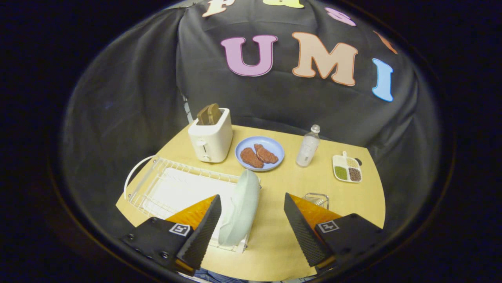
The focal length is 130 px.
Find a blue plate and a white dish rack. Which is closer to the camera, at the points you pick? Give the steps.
Blue plate: at (271, 144), depth ≈ 58.6 cm
White dish rack: at (183, 184), depth ≈ 40.4 cm
Compare the depths: 40.4 < 58.6
Closer to the camera: white dish rack
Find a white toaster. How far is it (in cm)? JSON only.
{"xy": [211, 136], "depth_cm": 41.6}
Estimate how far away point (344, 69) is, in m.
0.41
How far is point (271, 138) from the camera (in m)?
0.65
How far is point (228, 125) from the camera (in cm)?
53.5
